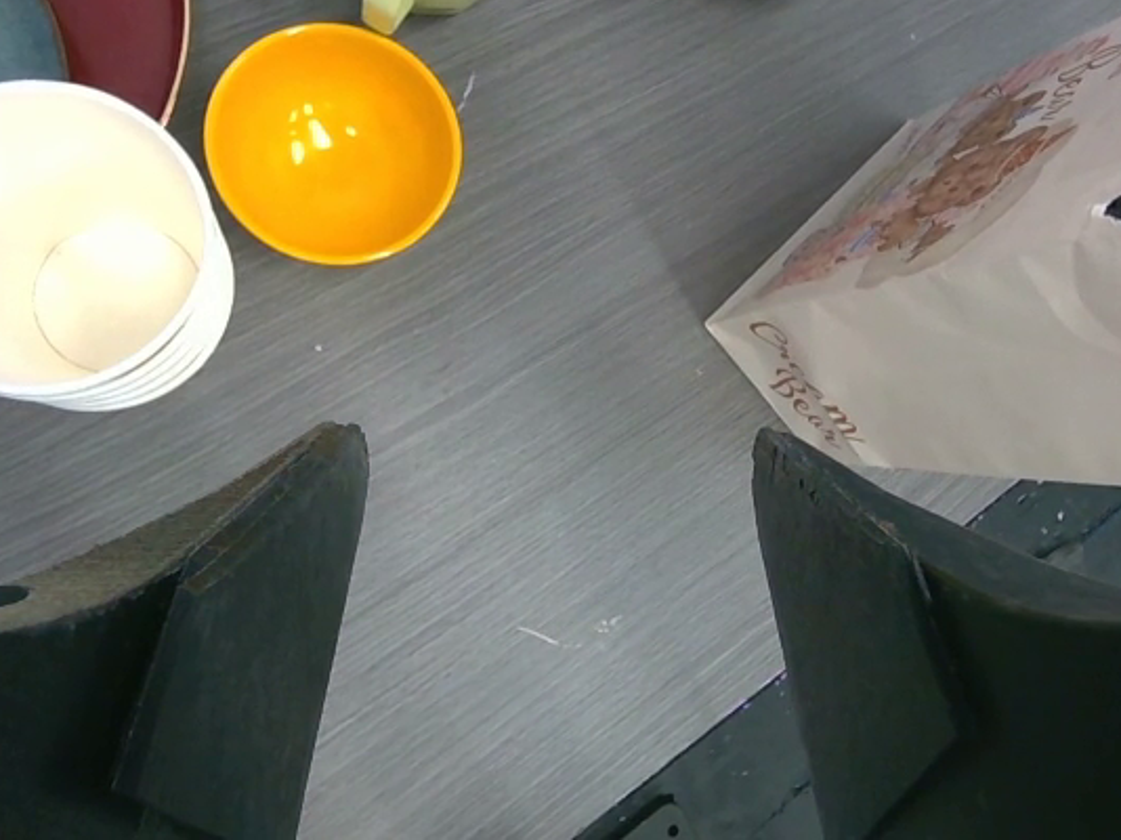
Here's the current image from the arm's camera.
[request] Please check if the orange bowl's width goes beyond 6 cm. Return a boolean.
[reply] True
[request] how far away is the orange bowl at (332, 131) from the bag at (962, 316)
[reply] Approximately 29.6 cm.
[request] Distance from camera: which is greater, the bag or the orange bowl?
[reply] the orange bowl
